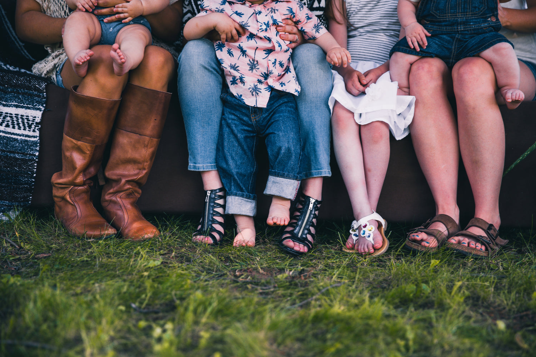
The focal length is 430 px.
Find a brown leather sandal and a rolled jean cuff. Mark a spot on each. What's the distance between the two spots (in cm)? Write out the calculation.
Brown leather sandal: at (483, 240), depth ≈ 116.3 cm
Rolled jean cuff: at (282, 187), depth ≈ 122.6 cm
Gap in the image plane ≈ 56.6 cm
Depth gap = 122.6 - 116.3 = 6.3 cm
Total distance = sqrt(gap in the image plane^2 + depth gap^2) = sqrt(56.6^2 + 6.3^2) = 56.9 cm
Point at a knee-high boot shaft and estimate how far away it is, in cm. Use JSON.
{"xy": [133, 159], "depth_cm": 122.9}
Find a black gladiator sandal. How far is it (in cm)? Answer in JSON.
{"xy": [302, 225], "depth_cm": 122.5}
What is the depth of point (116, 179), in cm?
124.3
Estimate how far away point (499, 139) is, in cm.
119.6
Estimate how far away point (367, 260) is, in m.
1.152
